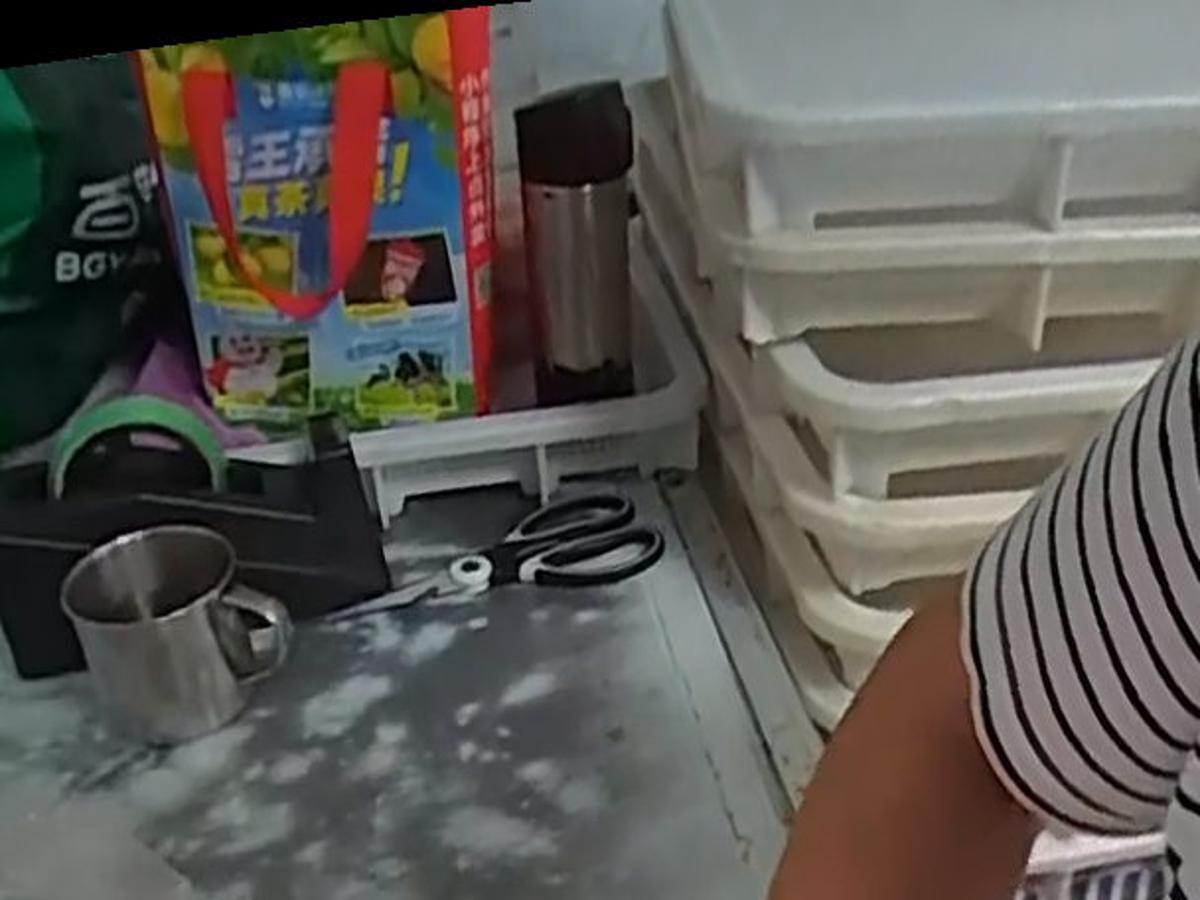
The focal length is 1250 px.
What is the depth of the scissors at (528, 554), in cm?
74.5
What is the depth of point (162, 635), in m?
0.604
